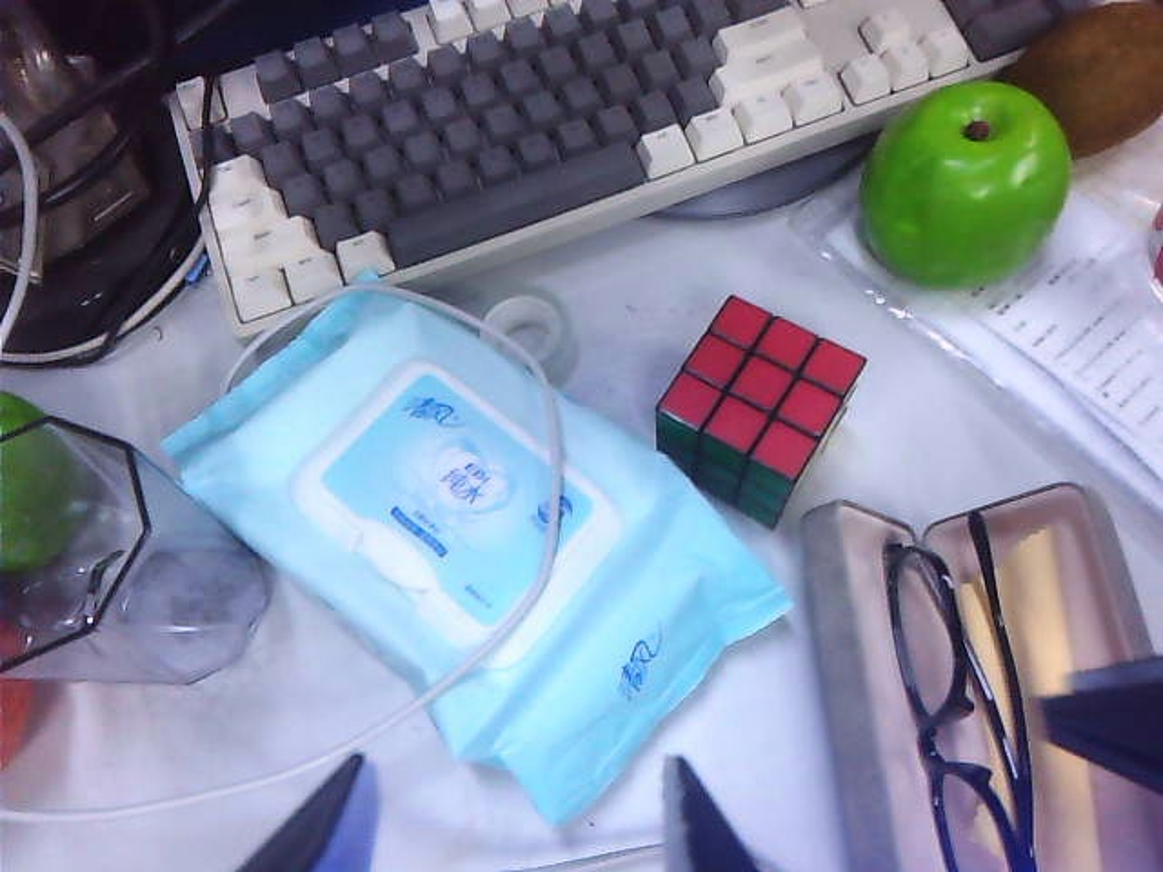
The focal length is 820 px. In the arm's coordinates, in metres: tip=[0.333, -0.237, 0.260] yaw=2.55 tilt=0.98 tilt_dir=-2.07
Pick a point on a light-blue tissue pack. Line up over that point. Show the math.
Light-blue tissue pack: at (455, 544)
Going straight down, the gripper lands at: (648, 831)
Error right in the picture ~ -0.068 m
Error up in the picture ~ 0.092 m
Picture right, in the arm's axes = (cos(yaw), sin(yaw)) = (cos(2.55), sin(2.55)) = (-0.830, 0.558)
Picture up, in the arm's axes = (-sin(yaw), cos(yaw)) = (-0.558, -0.830)
Move = error right * picture right + error up * picture up = -0.068 * (-0.830, 0.558) + 0.092 * (-0.558, -0.830) = (0.005, -0.114) m
New position = tip + move = (0.333, -0.237) + (0.005, -0.114) = (0.338, -0.351) m
Distance to move = sqrt(0.005**2 + (-0.114)**2) = 0.114 m
Lined up before the move (within 0.02 m)? 0.114 >= 0.02, so no
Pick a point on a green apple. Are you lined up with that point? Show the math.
Green apple: at (964, 184)
Going straight down, the gripper lands at: (648, 831)
Error right in the picture ~ 0.123 m
Error up in the picture ~ 0.221 m
Picture right, in the arm's axes = (cos(yaw), sin(yaw)) = (cos(2.55), sin(2.55)) = (-0.830, 0.558)
Picture up, in the arm's axes = (-sin(yaw), cos(yaw)) = (-0.558, -0.830)
Move = error right * picture right + error up * picture up = 0.123 * (-0.830, 0.558) + 0.221 * (-0.558, -0.830) = (-0.225, -0.115) m
New position = tip + move = (0.333, -0.237) + (-0.225, -0.115) = (0.108, -0.352) m
Distance to move = sqrt((-0.225)**2 + (-0.115)**2) = 0.253 m
Lined up (within 0.02 m)? 0.253 >= 0.02, so no
